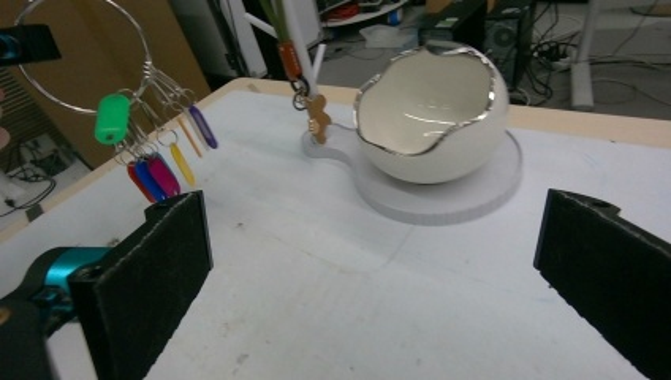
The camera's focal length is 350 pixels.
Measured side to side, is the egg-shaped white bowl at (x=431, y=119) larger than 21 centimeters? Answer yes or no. no
